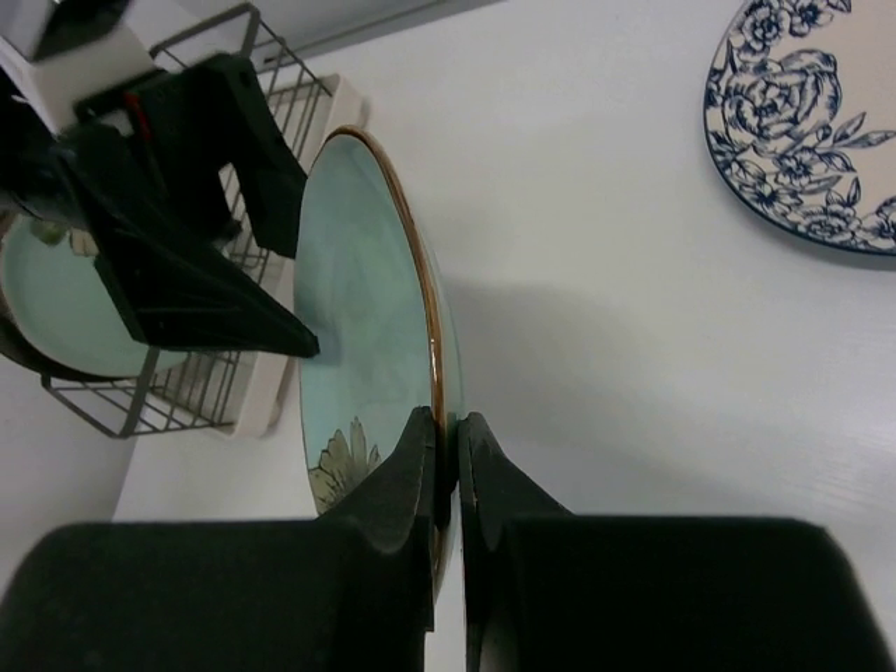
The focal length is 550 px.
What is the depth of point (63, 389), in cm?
58.6
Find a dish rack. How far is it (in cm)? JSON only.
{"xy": [228, 392], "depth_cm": 53.8}
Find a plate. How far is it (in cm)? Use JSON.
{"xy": [63, 311], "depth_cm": 50.0}
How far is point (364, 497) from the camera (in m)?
0.088
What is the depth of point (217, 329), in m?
0.251
